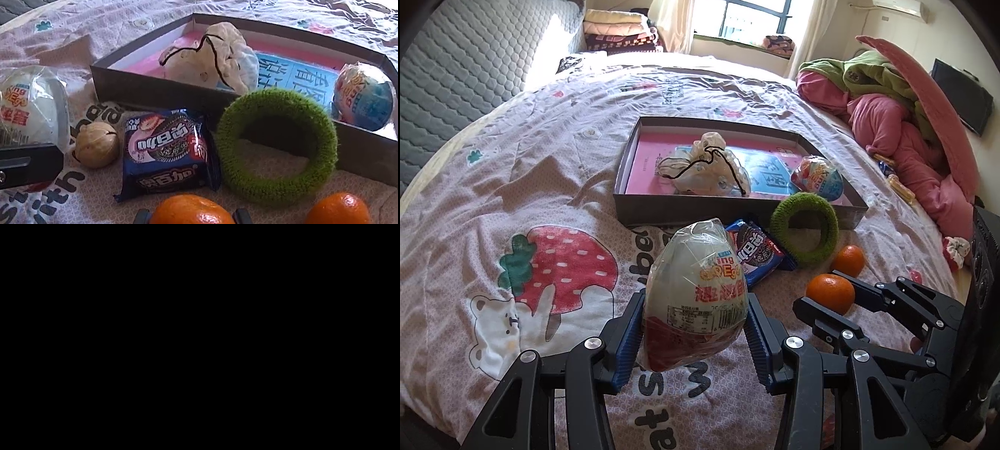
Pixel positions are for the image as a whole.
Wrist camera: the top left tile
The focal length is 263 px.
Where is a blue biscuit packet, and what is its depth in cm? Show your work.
Position in the image: (170, 149)
Opposite edges: (122, 159), (208, 144)
Size in pixels = √((208 - 122)² + (159 - 144)²) = 87 px
Real size ≈ 5.4 cm
Depth = focal length · real size / size in pixels = 263 · 5.4 / 87 = 16.3 cm
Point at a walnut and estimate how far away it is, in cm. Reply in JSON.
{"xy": [96, 144], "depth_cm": 17.0}
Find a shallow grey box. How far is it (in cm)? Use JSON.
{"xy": [384, 156], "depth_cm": 14.8}
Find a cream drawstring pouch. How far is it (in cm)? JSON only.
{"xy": [218, 60], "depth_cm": 20.9}
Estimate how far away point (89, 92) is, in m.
0.25
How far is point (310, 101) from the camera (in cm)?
14.4
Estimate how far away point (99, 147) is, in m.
0.17
